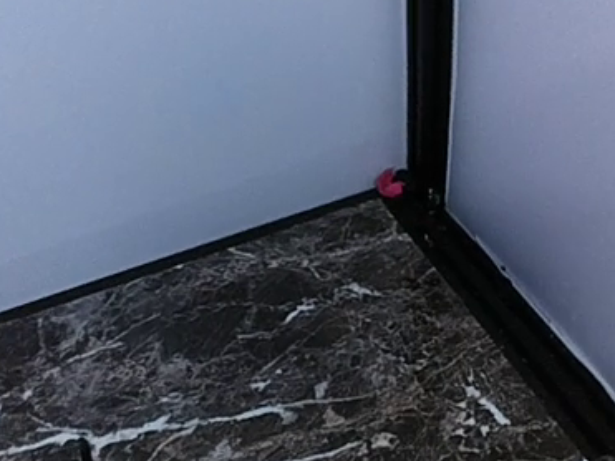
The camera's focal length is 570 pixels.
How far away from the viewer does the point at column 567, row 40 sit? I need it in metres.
0.327
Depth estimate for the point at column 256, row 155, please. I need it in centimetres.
48.4
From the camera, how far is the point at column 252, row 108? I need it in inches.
17.9
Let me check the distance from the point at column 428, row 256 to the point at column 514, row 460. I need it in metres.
0.190
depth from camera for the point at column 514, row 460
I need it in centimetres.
31.3
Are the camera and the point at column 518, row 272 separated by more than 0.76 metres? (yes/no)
No
